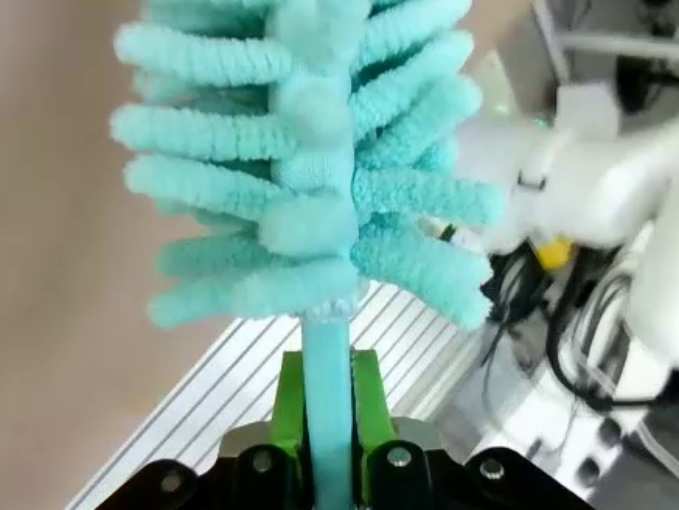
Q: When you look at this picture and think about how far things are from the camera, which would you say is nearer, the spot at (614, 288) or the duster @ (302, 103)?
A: Depth-wise, of the spot at (614, 288) and the duster @ (302, 103), the nearer is the duster @ (302, 103).
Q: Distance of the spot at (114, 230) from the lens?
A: From the viewpoint of this photo, the spot at (114, 230) is 35.0 cm away.
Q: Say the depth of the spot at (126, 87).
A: From the viewpoint of this photo, the spot at (126, 87) is 32.6 cm away.
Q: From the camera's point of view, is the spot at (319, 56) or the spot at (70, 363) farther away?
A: Of the spot at (70, 363) and the spot at (319, 56), the one with the larger depth is the spot at (70, 363).
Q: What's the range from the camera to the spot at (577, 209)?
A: The spot at (577, 209) has a depth from the camera of 52.3 cm.
